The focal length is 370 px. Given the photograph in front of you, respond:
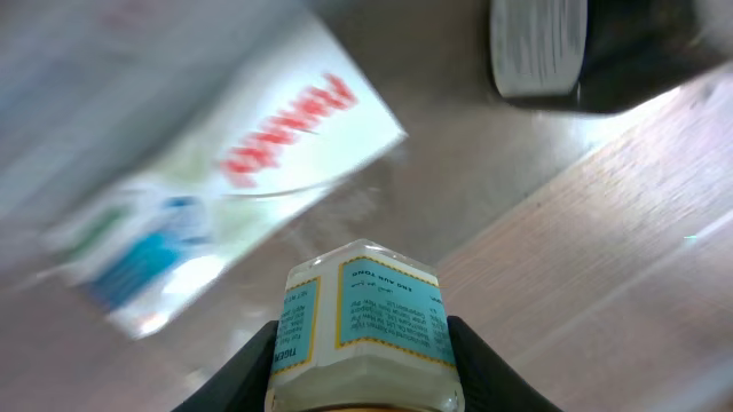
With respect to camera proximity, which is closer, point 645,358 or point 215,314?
point 215,314

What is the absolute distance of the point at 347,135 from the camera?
153 mm

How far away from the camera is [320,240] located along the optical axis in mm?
164

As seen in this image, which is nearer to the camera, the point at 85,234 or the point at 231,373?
the point at 231,373

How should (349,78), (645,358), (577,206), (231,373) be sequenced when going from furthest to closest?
(645,358) → (577,206) → (349,78) → (231,373)

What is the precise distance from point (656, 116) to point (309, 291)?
0.17 metres

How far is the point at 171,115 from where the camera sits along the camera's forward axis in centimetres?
14.8

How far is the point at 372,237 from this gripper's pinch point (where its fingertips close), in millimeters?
73

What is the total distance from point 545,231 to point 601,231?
0.090 feet

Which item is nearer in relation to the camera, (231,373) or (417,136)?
(231,373)

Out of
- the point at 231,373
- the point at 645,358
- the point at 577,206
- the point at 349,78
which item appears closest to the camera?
the point at 231,373

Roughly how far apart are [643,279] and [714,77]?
0.10 metres

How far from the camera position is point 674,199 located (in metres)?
0.17

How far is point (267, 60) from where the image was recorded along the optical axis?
0.475ft

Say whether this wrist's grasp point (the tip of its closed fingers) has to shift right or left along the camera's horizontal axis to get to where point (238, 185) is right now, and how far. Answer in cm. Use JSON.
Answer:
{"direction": "left", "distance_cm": 5.3}

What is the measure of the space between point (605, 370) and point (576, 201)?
9.5cm

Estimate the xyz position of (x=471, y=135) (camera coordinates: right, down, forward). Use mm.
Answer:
(43, -30, 157)

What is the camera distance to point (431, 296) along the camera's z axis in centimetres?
8.6

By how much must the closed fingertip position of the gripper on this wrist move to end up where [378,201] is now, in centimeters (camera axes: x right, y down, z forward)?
(0.5, -3.6, 6.6)

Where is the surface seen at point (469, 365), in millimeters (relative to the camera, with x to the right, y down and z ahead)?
(19, 31, 72)

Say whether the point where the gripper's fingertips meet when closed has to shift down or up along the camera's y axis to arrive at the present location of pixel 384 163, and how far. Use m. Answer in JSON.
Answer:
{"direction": "up", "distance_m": 0.052}

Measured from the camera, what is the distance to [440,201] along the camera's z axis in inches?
6.43

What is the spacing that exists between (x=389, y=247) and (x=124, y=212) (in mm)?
115

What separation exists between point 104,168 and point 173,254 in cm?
4.5

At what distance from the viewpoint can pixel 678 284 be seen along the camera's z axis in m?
0.18

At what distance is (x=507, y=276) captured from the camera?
0.17 meters

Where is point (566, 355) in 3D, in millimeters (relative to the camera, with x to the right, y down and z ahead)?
(101, 76, 188)
